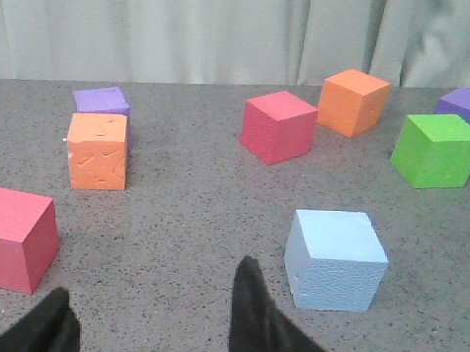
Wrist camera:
Query: Set the gripper width for the blue block at pixel (335,258): how wide is it? Round it.
Result: Approximately 9cm
